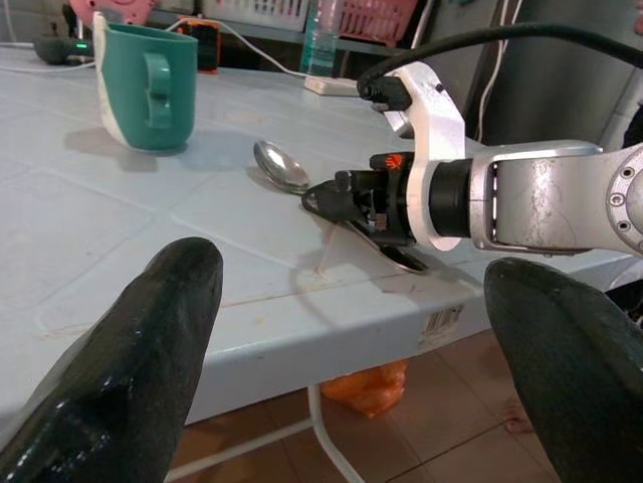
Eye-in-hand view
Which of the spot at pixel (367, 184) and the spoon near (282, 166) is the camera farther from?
The spoon near (282, 166)
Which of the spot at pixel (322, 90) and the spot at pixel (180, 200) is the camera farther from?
The spot at pixel (322, 90)
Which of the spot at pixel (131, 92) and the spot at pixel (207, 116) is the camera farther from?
The spot at pixel (207, 116)
